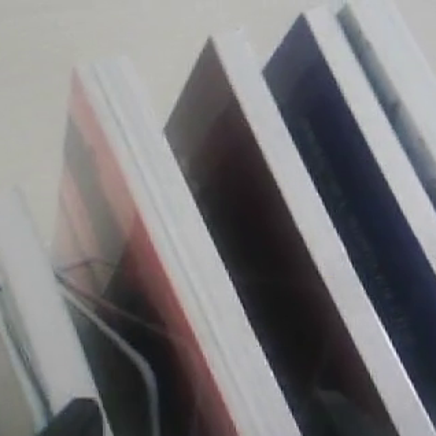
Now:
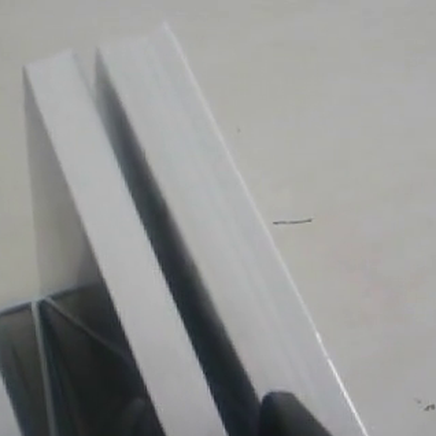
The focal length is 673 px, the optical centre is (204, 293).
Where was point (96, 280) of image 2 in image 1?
[351, 150]
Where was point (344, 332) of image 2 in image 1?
hidden
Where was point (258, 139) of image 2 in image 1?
hidden
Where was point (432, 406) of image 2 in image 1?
out of view
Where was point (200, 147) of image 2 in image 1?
[416, 68]
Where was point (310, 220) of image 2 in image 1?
hidden
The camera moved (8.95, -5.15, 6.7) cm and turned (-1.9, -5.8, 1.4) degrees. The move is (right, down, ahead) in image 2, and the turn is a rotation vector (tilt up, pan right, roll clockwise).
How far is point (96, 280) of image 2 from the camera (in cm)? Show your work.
Same point in image 1: (351, 150)
Lens distortion: small
Corrected for the turn = (351, 150) rotated by (1.9, 5.8, -1.4) degrees = (422, 118)
Disparity in x = 422 - 96 = 326 px
Pixels from centre = 422 - 204 = 218 px
Depth = (focal length × move right - pixels from centre × move ahead) / disparity = (673 × 8.95 - 218 × 6.7) / 326 = (6023.35 - 1460.6) / 326 = 4562.75 / 326 = 14.0 cm
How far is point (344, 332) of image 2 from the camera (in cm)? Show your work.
Same point in image 1: hidden, so can't triangulate
Depth by eye ≈ 35.8 cm
